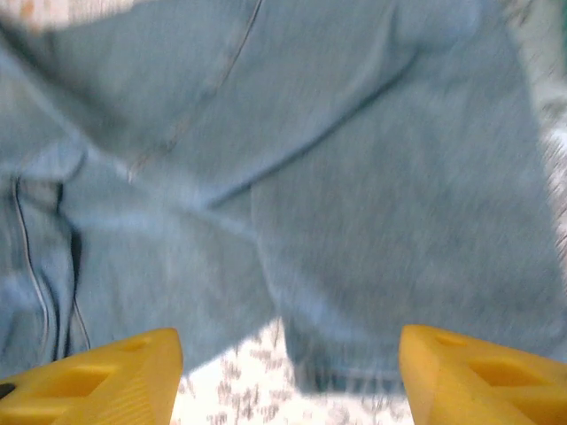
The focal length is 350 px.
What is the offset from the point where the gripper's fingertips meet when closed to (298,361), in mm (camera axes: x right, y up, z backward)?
(7, -70, -151)

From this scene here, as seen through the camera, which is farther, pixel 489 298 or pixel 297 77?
pixel 297 77

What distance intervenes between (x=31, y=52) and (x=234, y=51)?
24.3 centimetres

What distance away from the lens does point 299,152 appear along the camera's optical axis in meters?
0.267

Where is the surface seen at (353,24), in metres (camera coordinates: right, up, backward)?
(0.054, 0.149, -0.271)

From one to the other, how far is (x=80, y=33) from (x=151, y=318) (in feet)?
0.986

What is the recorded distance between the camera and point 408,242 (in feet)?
0.775

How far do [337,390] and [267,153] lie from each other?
0.590 ft

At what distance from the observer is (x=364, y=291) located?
0.239 meters

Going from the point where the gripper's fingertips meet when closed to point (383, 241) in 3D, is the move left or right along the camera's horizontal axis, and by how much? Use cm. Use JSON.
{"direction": "right", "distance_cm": 6.6}

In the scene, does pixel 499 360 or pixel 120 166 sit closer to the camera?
pixel 499 360

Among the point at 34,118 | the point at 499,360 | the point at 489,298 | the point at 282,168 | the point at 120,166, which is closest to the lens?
the point at 499,360

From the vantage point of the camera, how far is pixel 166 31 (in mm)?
323

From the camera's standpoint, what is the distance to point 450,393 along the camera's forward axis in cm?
6.7

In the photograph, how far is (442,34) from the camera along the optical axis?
0.823 ft

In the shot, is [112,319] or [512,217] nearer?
[512,217]

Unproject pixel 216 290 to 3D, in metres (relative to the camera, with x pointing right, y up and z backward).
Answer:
(-0.054, -0.061, -0.270)

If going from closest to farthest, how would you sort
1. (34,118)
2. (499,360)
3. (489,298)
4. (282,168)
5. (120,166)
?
(499,360)
(489,298)
(282,168)
(120,166)
(34,118)

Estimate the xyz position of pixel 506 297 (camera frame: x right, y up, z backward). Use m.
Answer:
(0.138, -0.053, -0.215)

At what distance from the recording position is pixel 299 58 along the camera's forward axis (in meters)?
0.280

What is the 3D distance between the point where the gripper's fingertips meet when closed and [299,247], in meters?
0.164

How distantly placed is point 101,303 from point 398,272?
0.812 feet

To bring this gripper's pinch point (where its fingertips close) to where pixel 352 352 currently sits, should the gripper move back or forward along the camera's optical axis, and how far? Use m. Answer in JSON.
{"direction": "forward", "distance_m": 0.142}

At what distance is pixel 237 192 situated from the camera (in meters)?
0.277

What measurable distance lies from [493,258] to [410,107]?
0.118m

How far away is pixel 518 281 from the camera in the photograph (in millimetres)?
215

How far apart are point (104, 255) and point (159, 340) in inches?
10.18
